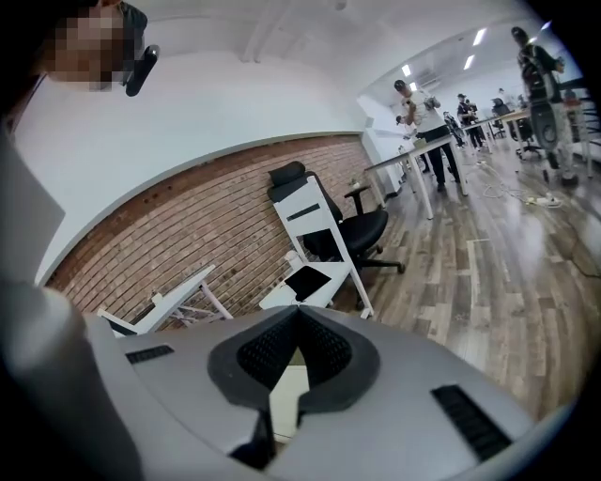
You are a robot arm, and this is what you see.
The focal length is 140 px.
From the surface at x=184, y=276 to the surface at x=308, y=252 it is 3 feet.
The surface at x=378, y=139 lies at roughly 8 feet from the camera.
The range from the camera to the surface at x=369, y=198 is 7 feet.
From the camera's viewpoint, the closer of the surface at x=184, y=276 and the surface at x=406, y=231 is the surface at x=184, y=276.
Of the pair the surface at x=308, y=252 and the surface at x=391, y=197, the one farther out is the surface at x=391, y=197.
